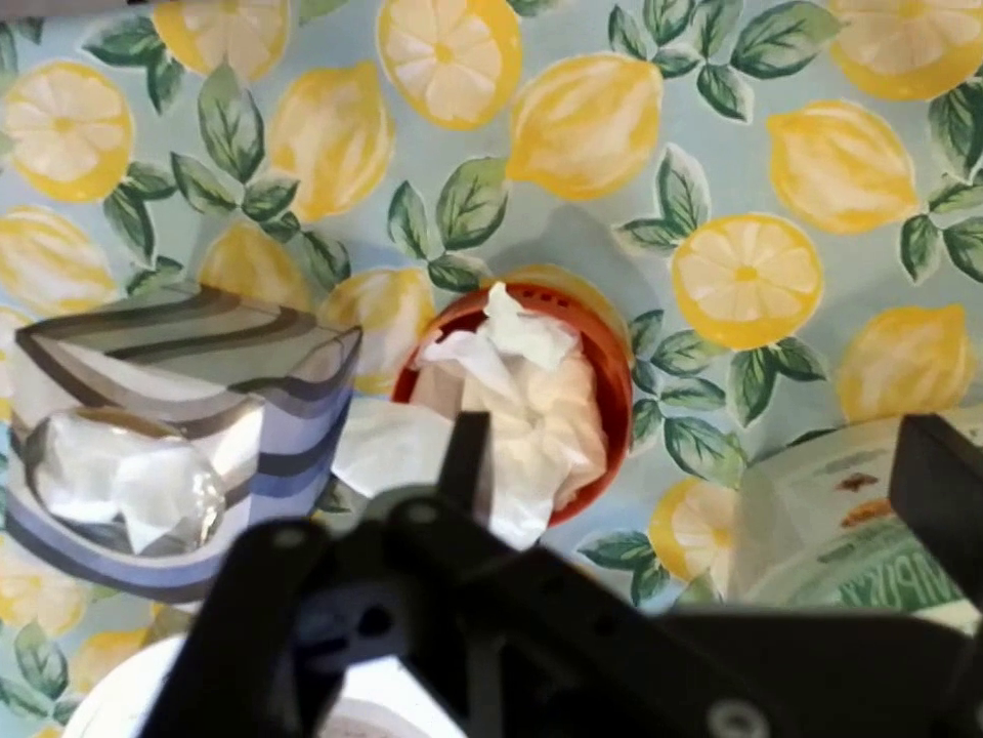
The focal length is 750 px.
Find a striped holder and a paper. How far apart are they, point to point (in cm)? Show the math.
Striped holder: pixel (216, 362), depth ~ 33.2 cm
Paper: pixel (394, 437), depth ~ 35.8 cm
Offset in the image plane ~ 8.1 cm
Depth offset = 35.8 - 33.2 = 2.6 cm
Distance = sqrt(offset in the image plane**2 + depth offset**2) = sqrt(8.1**2 + 2.6**2) = 8.5 cm
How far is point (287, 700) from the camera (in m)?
0.086
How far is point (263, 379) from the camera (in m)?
0.328
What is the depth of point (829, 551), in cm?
26.0
